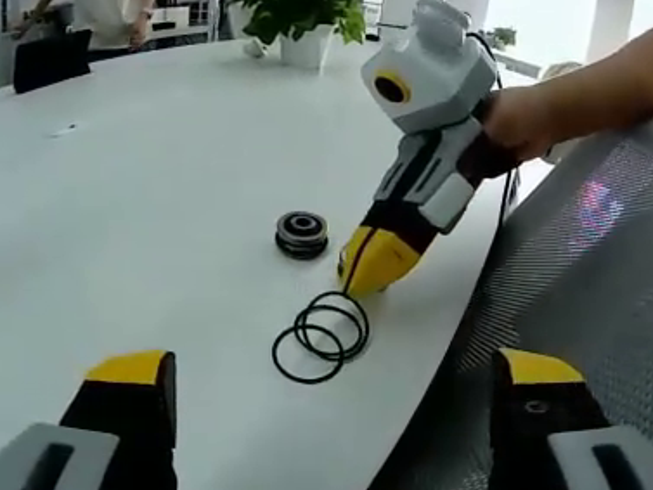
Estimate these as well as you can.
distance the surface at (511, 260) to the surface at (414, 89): 0.203 meters
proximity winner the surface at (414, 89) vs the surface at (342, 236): the surface at (414, 89)
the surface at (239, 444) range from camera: 0.168 meters
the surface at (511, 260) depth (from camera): 0.321 meters
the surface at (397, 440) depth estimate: 0.179 meters
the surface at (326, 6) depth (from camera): 0.769 meters
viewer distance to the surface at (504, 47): 3.725 meters
